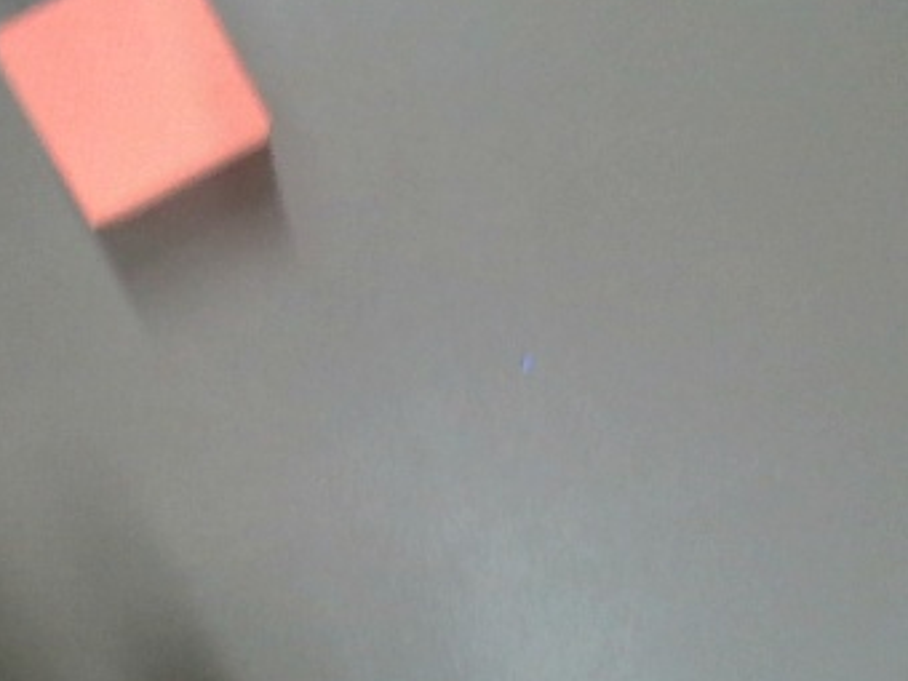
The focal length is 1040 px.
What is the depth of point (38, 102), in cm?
29.4
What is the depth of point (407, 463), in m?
0.383
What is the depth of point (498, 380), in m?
0.383
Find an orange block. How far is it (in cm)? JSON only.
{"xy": [126, 78], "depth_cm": 29.6}
